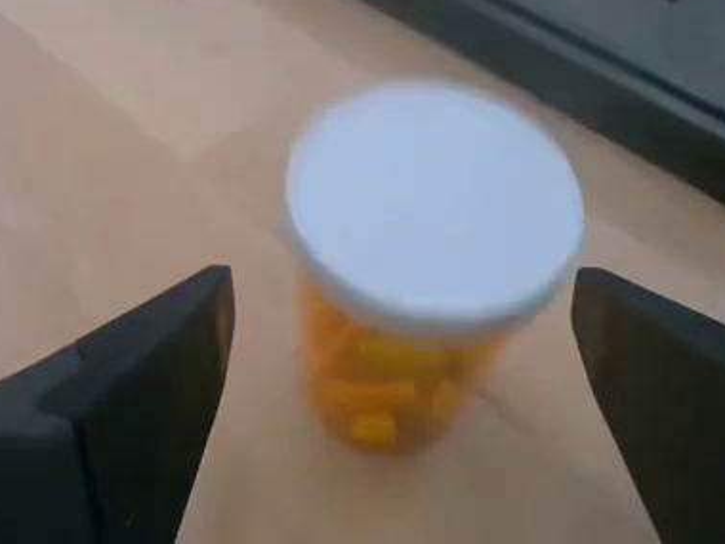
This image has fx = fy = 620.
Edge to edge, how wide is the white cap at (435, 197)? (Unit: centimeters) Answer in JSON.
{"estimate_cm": 4.2}
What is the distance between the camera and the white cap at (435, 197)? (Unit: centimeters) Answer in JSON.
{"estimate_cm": 8.9}
